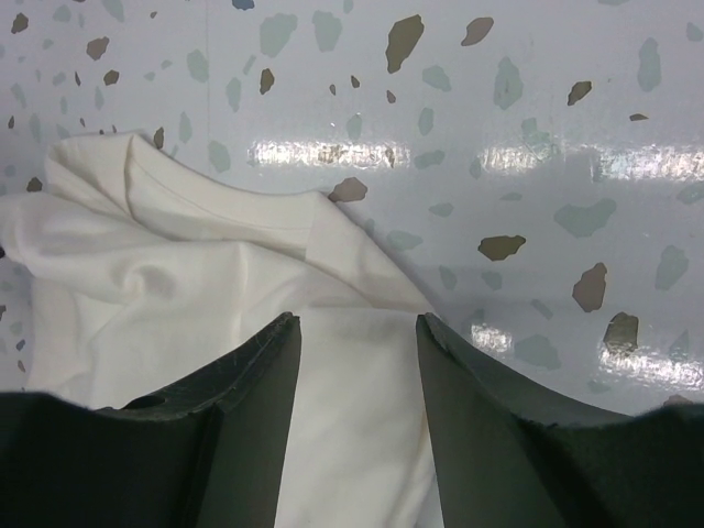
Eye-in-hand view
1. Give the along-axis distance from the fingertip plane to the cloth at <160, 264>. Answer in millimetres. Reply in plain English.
Along the tool axis, the cloth at <160, 264> sits beyond the tool tip by 68 millimetres.
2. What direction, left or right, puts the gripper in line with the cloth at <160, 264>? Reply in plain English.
Compared with the jaws, the cloth at <160, 264> is off to the left.
